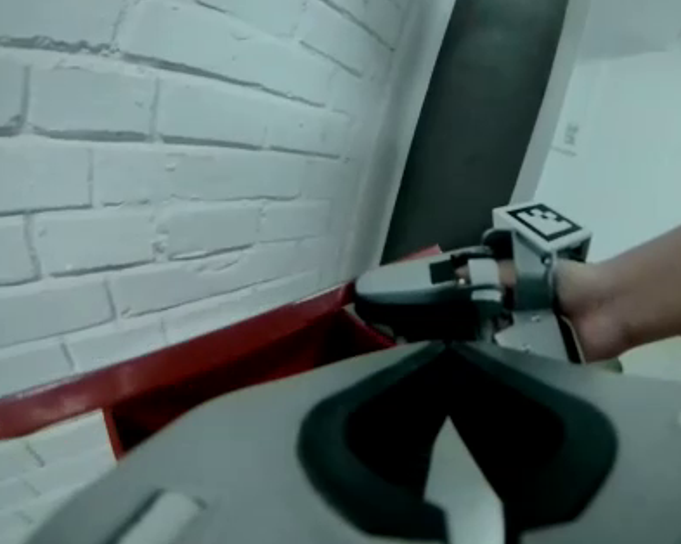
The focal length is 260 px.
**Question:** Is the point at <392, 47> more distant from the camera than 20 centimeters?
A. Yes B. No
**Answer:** A

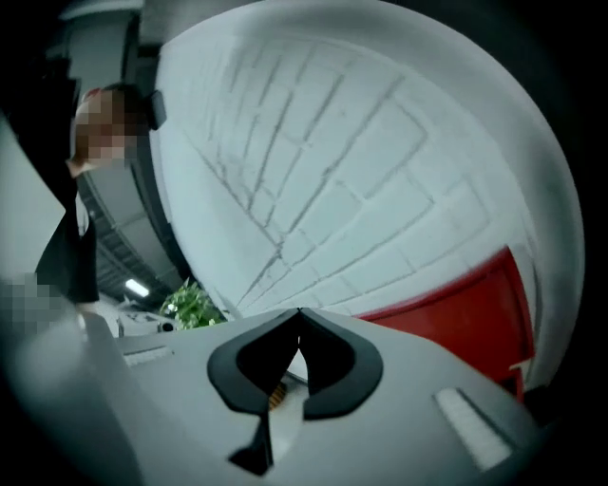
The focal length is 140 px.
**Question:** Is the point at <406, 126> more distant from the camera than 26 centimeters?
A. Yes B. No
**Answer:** B

